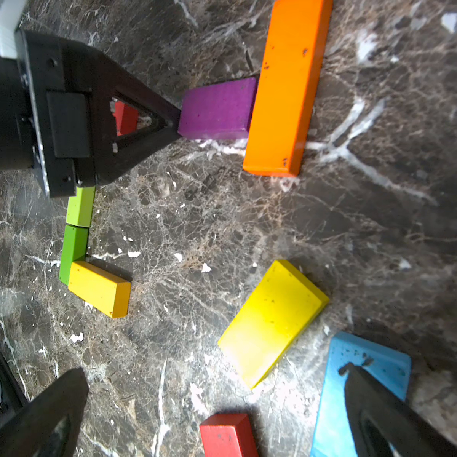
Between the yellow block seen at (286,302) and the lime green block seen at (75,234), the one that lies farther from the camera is the lime green block.
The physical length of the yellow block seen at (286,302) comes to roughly 6 cm.
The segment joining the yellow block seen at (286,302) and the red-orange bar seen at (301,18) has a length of 14 cm.
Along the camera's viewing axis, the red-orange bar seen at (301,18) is 13 cm out.
